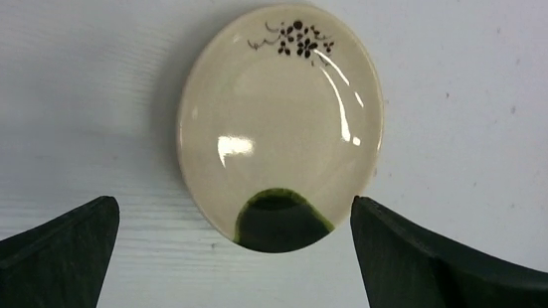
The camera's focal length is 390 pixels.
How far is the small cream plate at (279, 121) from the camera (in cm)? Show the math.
True size: about 15.3 cm
Edges: (279, 5), (279, 251)
Size in pixels = 251 - 5 = 246 px
Distance = focal length * true size / size in pixels = 390 * 15.3 / 246 = 24.3 cm
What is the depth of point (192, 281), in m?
0.261
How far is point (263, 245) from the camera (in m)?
0.250
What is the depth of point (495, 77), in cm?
35.0
